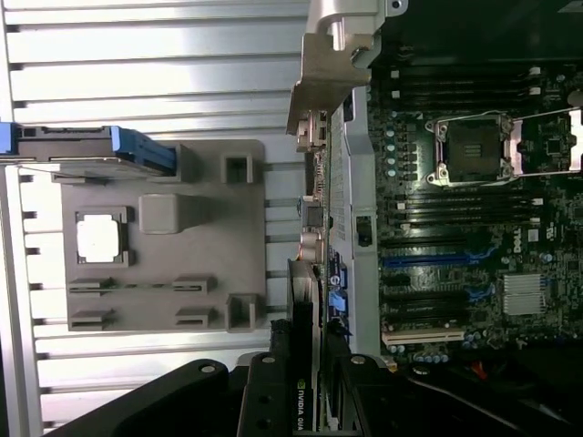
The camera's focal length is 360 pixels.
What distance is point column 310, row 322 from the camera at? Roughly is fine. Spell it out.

six inches

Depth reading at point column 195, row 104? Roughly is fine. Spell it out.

fifteen inches

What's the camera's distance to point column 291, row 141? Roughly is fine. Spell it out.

sixteen inches

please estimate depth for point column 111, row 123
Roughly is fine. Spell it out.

fifteen inches

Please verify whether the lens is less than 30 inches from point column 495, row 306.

yes

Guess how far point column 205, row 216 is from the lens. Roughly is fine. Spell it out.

fifteen inches

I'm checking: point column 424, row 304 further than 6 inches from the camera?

yes

